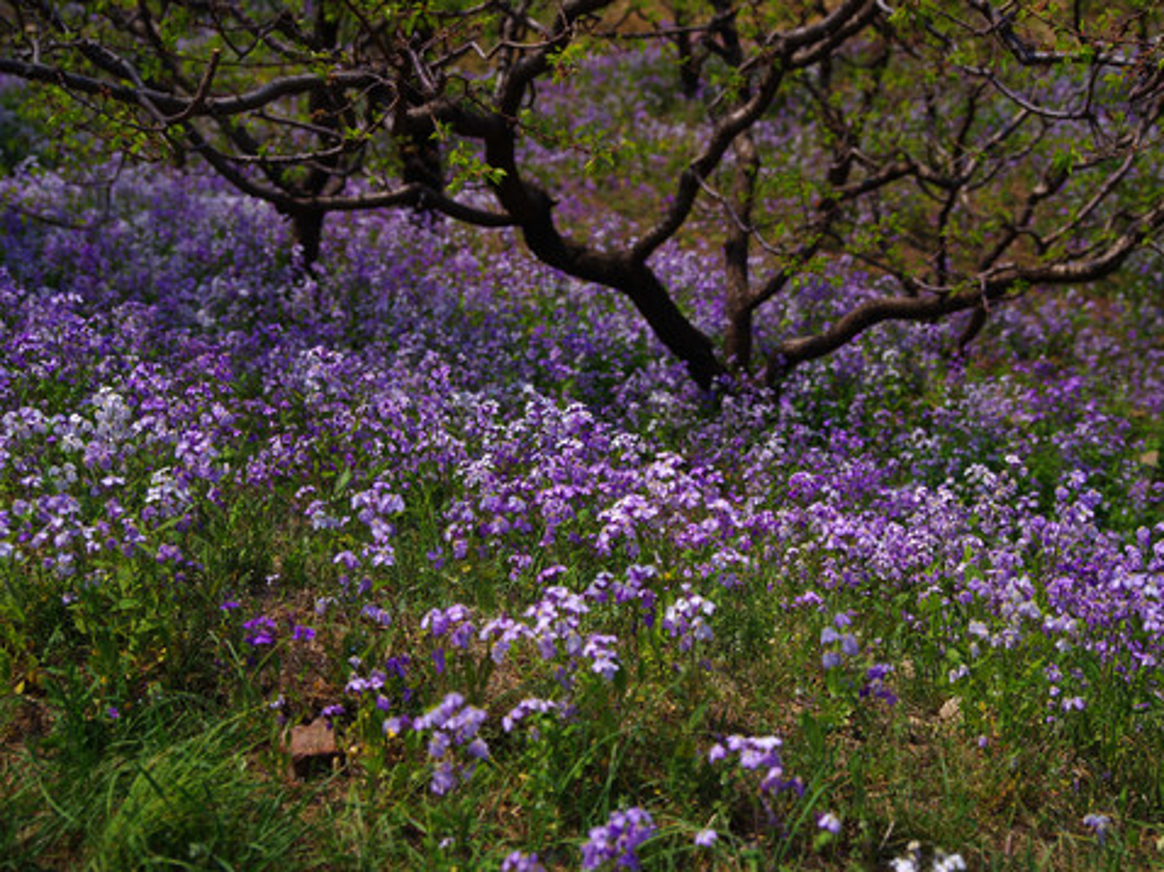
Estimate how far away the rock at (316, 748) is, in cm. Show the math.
Edge pixels: (287, 766), (340, 748)
Real size ≈ 21.8 cm
Size in pixels = √((340 − 287)² + (766 − 748)²) = 56 px
Focal length ≈ 1060 px
Distance from the camera = focal length × real size / size in pixels = 1060 × 21.8 / 56 = 412.6 cm
